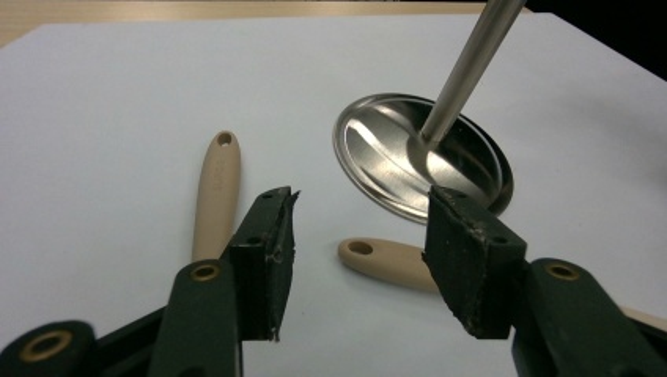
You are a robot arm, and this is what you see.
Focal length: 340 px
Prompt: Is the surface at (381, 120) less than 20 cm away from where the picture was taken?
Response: no

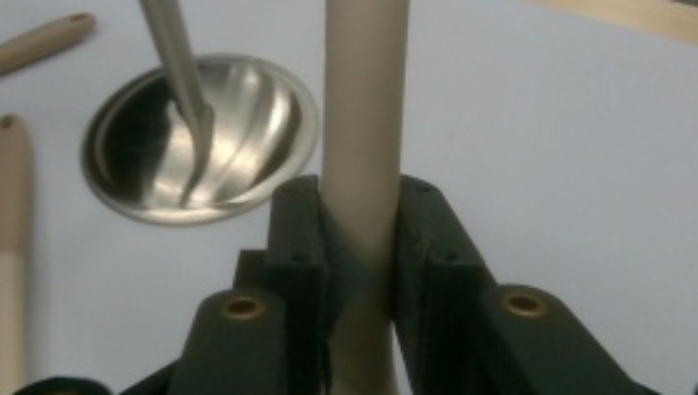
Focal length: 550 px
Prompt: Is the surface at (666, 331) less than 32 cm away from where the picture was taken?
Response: yes

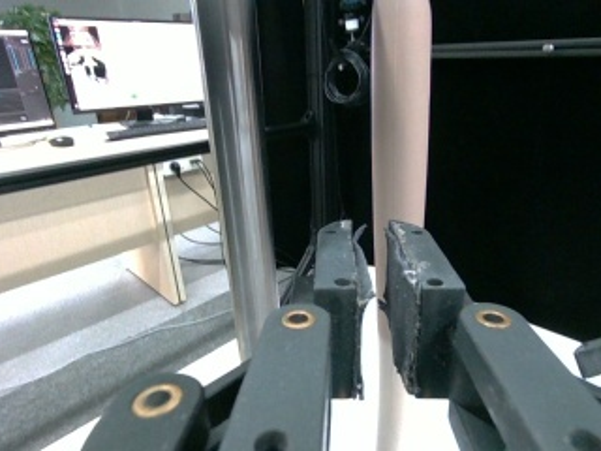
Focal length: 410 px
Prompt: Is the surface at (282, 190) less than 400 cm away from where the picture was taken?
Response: yes

